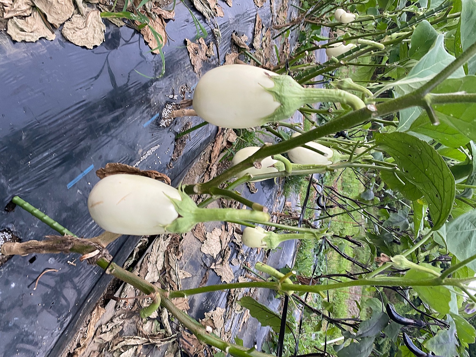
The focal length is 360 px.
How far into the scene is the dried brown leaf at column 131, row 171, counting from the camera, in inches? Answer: The z-distance from the camera to the dried brown leaf at column 131, row 171 is 14.9 in.
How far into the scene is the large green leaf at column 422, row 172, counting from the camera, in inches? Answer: The z-distance from the camera to the large green leaf at column 422, row 172 is 16.1 in.
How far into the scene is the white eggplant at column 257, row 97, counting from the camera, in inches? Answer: The z-distance from the camera to the white eggplant at column 257, row 97 is 13.5 in.
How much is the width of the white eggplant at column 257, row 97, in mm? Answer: The real-world width of the white eggplant at column 257, row 97 is close to 57 mm.
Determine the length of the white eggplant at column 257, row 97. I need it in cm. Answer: The longest visible dimension of the white eggplant at column 257, row 97 is 16.3 cm.
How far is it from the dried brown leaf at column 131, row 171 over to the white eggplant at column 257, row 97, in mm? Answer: A string stretched from the dried brown leaf at column 131, row 171 to the white eggplant at column 257, row 97 would measure 154 mm.
